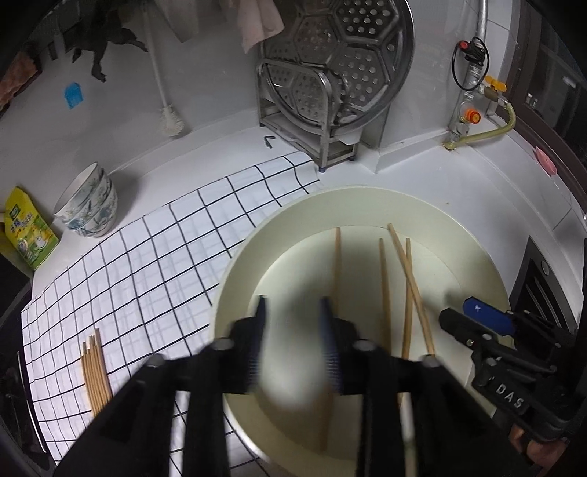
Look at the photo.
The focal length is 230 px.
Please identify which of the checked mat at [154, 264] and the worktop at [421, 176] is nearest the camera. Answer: checked mat
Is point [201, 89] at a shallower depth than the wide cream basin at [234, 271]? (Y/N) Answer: N
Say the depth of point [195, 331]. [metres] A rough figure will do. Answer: 0.22
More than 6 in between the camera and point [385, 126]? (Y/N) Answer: Y
